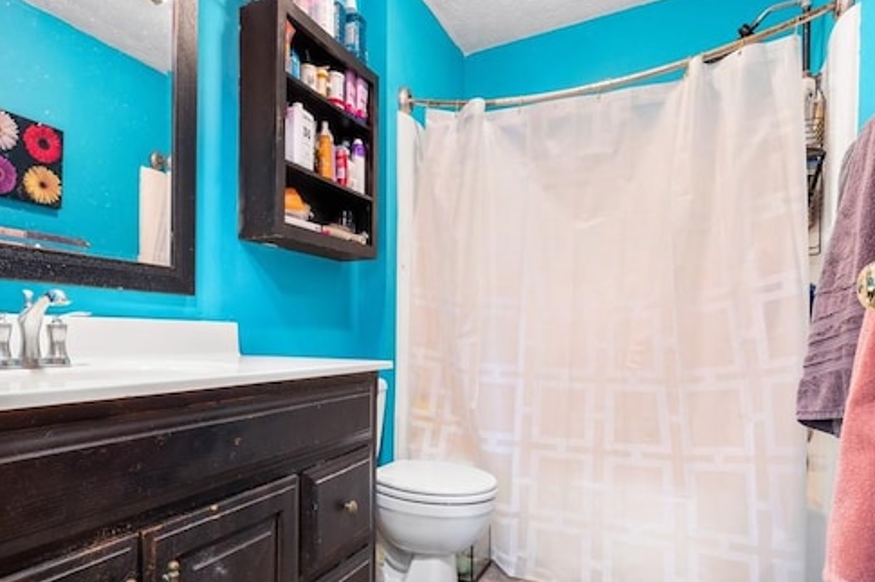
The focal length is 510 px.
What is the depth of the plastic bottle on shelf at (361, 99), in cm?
183.5
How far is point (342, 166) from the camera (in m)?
1.785
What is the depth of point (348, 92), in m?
1.781
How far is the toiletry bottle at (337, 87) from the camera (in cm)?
171.7
